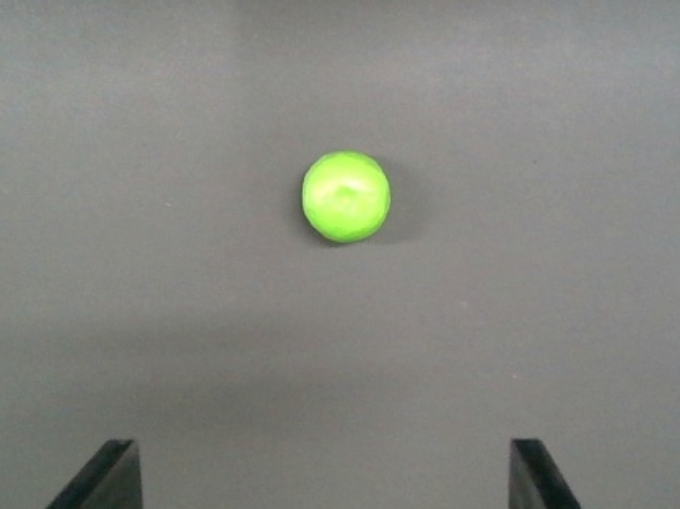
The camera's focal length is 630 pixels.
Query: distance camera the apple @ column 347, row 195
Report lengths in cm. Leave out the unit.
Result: 51.4
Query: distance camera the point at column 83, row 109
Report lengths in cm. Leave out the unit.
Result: 58.2
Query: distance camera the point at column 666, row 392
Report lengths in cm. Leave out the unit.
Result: 60.5
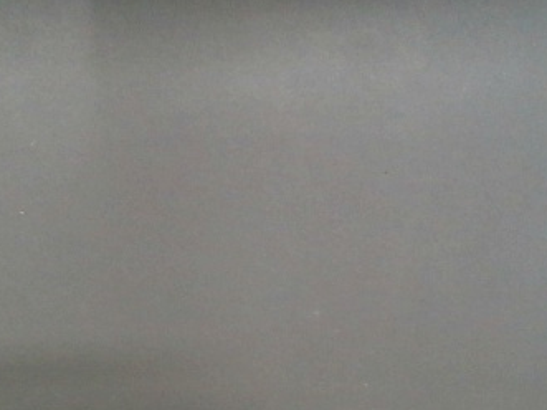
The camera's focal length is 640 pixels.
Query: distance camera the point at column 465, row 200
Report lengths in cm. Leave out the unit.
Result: 61.9
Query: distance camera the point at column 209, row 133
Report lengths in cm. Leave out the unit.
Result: 59.6
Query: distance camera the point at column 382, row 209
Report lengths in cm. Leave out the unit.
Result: 61.4
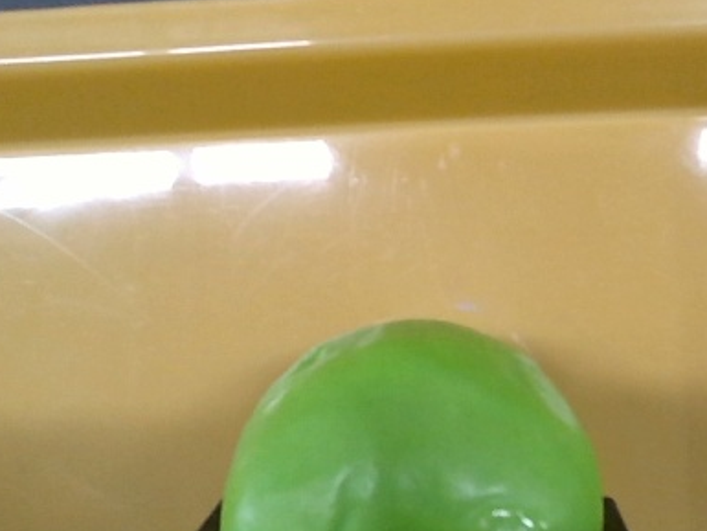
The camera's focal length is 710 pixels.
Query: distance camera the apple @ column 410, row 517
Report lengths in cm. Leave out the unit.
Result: 11.6
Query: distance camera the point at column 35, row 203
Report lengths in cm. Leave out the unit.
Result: 20.1
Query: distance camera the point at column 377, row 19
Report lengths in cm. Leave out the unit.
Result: 16.2
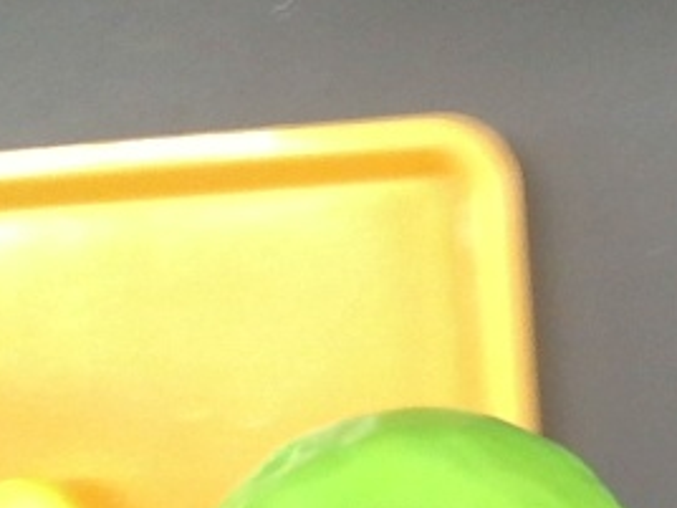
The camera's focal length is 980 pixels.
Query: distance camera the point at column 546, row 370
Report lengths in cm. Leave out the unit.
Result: 46.8
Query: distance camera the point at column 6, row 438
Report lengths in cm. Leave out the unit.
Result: 50.8
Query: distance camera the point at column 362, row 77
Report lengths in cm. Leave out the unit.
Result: 48.8
